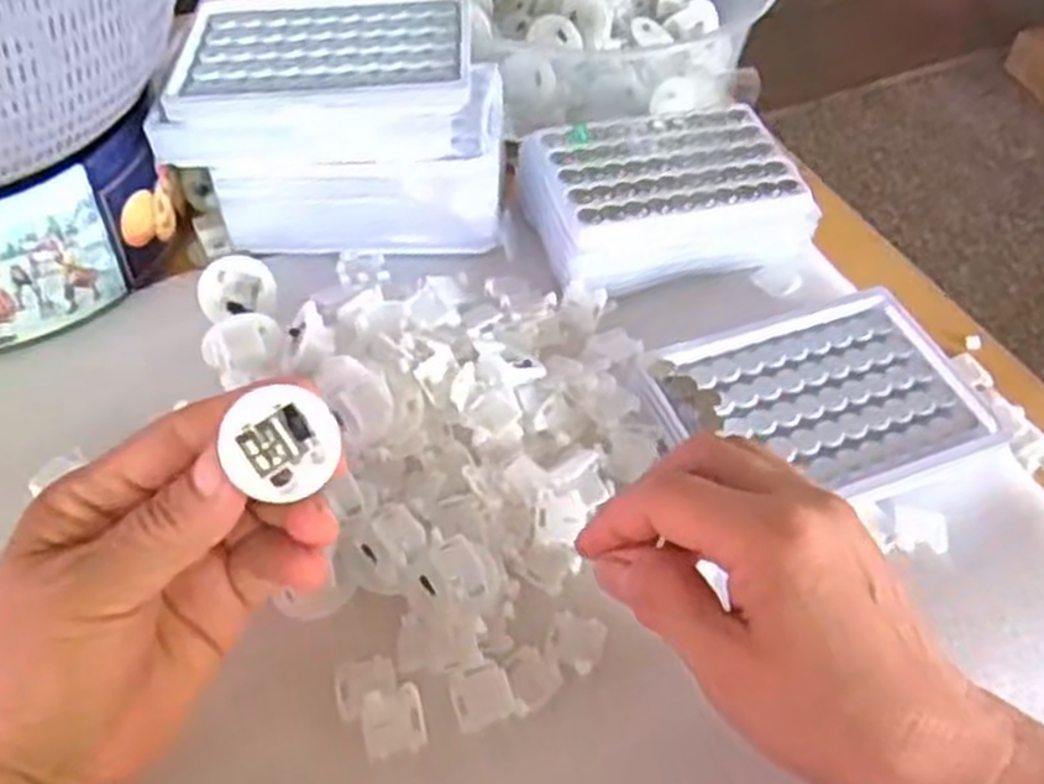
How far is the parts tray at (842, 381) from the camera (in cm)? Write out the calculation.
Edge pixels: (669, 439), (948, 360)
Actual size ≈ 12.4 cm
Apparent size = √((948 - 669)² + (439 - 360)²) = 290 px
Focal length ≈ 980 px
Depth = focal length × actual size / apparent size = 980 × 12.4 / 290 = 41.9 cm
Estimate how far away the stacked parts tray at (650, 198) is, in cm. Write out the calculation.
Edge pixels: (528, 221), (801, 175)
Actual size ≈ 13.9 cm
Apparent size = √((801 - 528)² + (221 - 175)²) = 277 px
Depth = focal length × actual size / apparent size = 980 × 13.9 / 277 = 49.2 cm
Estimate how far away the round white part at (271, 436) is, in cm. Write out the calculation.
Edge pixels: (216, 443), (342, 443)
Actual size ≈ 3.6 cm
Apparent size = 342 - 216 = 126 px
Depth = focal length × actual size / apparent size = 980 × 3.6 / 126 = 28.0 cm
